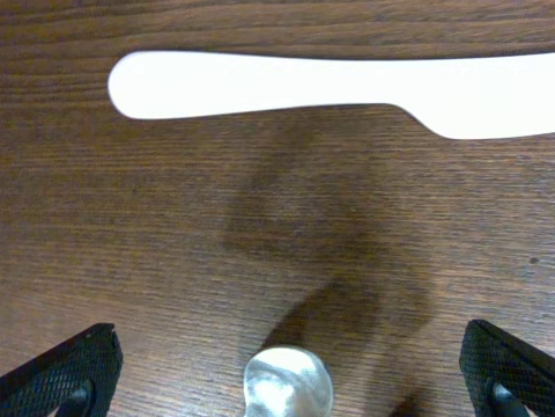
1. Horizontal and vertical move so the jaws point at the spoon near (288, 387)?
[A] left by 0.001 m; down by 0.021 m [B] left by 0.001 m; up by 0.021 m
[A]
2. Approach-axis distance from fingertips to the pale plastic knife near (527, 94), please.
[A] 0.036 m [B] 0.017 m
[A]
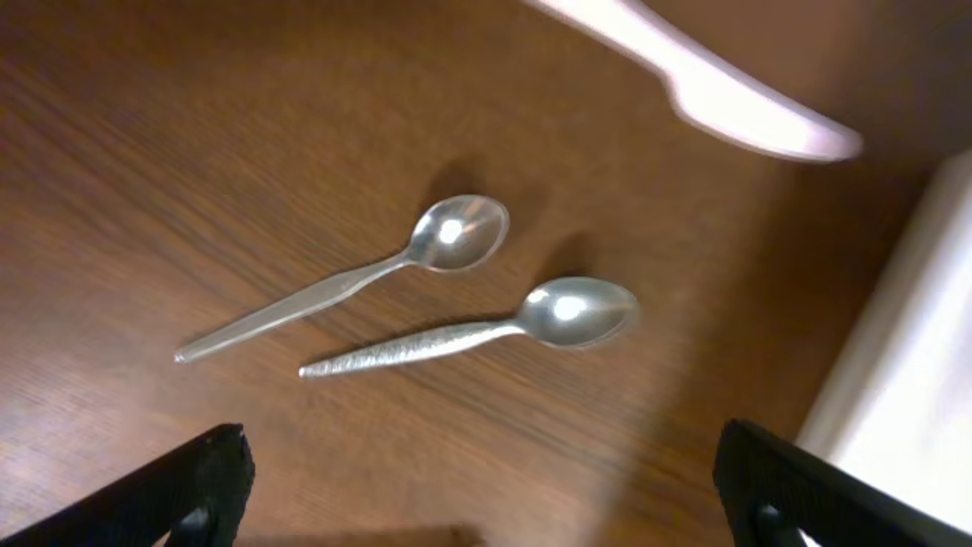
3. Horizontal and vertical move so the jaws point at the spoon near (460, 228)?
Left by 0.010 m; up by 0.004 m
4. Approach-axis distance from fingertips to the spoon near (460, 228), please.
[A] 0.181 m [B] 0.109 m
[B]
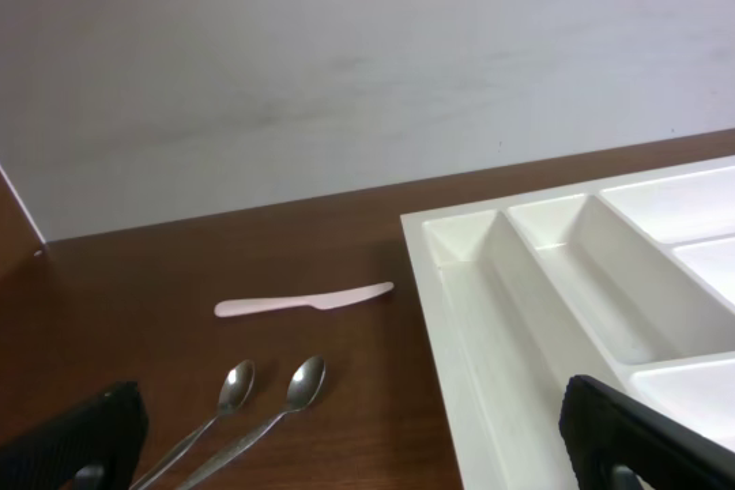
5. Approach-axis distance from fingertips to the pale plastic knife near (332, 300), please.
[A] 0.277 m [B] 0.148 m
[A]
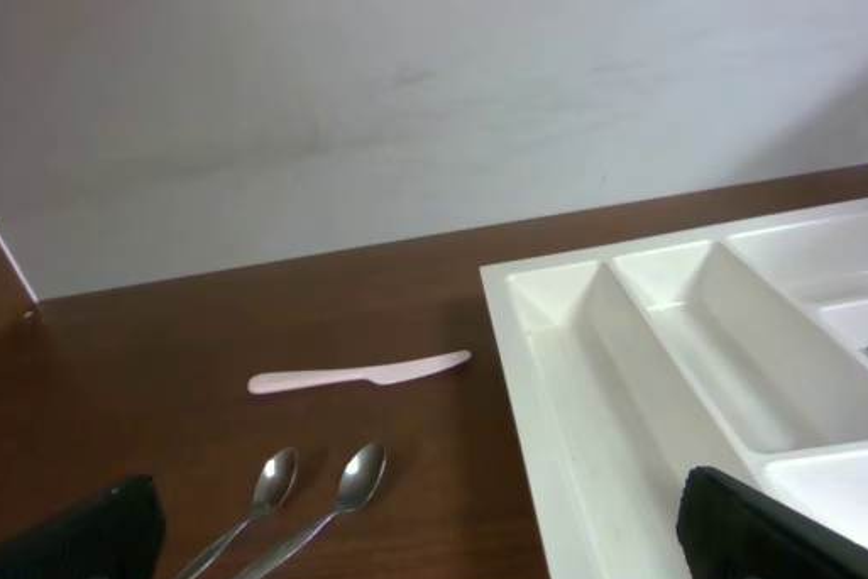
6. Approach-axis distance from fingertips to the spoon near (278, 473), please.
[A] 0.184 m [B] 0.085 m
[A]
